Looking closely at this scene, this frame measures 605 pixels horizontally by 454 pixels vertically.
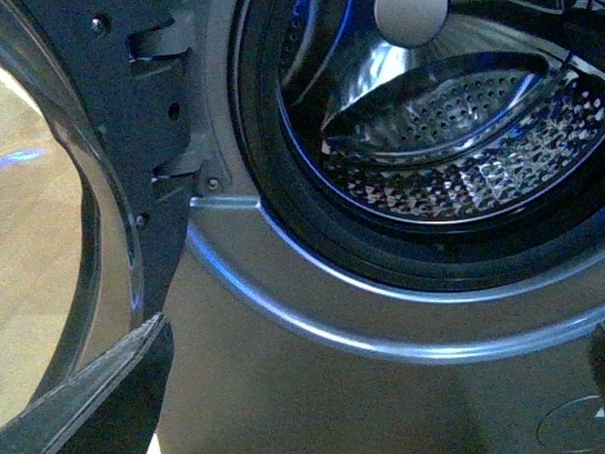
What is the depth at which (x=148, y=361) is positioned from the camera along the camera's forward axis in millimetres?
89

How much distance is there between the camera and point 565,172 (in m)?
0.508

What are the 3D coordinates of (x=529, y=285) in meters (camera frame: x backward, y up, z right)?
(-0.480, -0.056, 0.218)

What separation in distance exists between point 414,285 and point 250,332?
167mm

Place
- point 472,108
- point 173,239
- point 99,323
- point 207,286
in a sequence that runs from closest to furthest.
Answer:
point 99,323 → point 173,239 → point 207,286 → point 472,108

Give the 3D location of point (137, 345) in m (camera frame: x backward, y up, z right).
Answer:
(-0.087, -0.020, -0.028)

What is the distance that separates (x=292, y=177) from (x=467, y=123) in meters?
0.494

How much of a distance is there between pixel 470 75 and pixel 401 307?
0.485 m

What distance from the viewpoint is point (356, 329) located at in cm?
51.0

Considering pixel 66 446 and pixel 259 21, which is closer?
pixel 66 446

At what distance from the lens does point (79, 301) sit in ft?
1.061

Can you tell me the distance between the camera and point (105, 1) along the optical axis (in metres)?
0.277

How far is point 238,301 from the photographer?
488mm

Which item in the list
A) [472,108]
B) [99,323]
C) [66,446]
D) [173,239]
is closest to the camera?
[66,446]

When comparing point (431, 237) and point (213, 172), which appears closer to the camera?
point (213, 172)

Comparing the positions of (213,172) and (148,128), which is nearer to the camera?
(148,128)

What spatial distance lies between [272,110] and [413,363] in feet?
1.005

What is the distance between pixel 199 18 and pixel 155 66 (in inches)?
1.94

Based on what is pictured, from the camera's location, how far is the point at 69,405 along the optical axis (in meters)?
0.073

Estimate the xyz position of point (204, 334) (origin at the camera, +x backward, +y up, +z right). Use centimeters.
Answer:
(-51.5, -10.7, -9.7)

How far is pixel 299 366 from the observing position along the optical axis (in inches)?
21.25

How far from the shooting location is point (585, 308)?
1.607ft

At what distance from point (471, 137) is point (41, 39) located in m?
0.695
